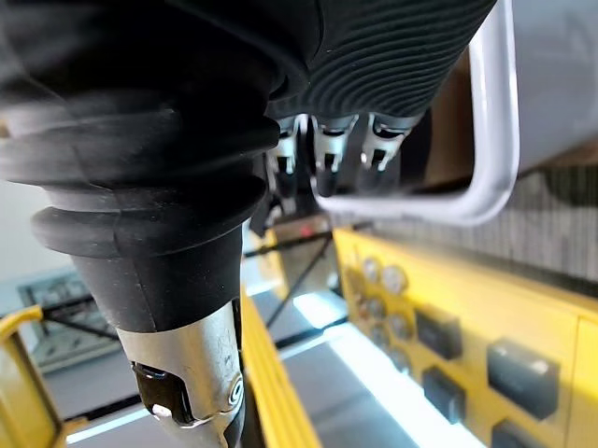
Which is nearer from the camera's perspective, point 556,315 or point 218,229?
point 218,229

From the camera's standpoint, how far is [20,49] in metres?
0.04

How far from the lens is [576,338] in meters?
0.41

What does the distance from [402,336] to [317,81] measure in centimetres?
91.4

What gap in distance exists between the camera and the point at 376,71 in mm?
77

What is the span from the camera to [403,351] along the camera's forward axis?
868 millimetres

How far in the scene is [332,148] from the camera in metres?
0.15

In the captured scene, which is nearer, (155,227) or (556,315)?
(155,227)

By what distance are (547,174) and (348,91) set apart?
69.3cm

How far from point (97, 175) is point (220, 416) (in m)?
0.08

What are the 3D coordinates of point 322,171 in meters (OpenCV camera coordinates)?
(0.018, -0.037, 0.164)

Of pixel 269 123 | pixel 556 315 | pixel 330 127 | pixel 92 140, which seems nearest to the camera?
pixel 92 140

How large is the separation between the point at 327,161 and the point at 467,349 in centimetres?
66.0

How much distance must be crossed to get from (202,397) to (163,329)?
3.0cm

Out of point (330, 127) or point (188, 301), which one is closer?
point (188, 301)

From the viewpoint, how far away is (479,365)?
23.62 inches

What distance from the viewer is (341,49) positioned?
0.07 metres

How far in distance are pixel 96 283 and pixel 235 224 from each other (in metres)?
0.03

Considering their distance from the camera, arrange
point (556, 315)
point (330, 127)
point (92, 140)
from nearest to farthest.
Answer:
point (92, 140), point (330, 127), point (556, 315)

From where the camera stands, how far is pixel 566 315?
0.45 meters

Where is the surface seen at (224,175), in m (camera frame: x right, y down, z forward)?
(-0.014, -0.013, 0.060)

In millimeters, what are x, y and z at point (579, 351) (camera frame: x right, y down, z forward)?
(432, 175, 414)

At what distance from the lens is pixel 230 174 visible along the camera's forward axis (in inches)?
2.42
